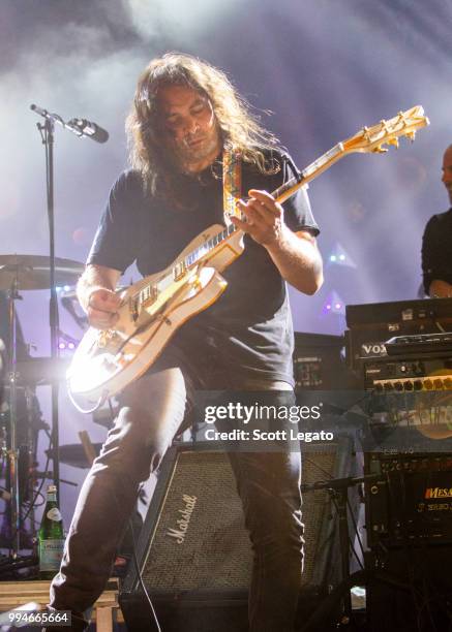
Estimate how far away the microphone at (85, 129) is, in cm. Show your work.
Edge pixels: (67, 122), (108, 137)
Physical size parallel to the image plane ≈ 23.0 cm
Apparent size = √((108 − 67)² + (137 − 122)²) = 44 px
Focal length ≈ 710 px
Depth = focal length × physical size ÷ apparent size = 710 × 23.0 ÷ 44 = 371.1 cm
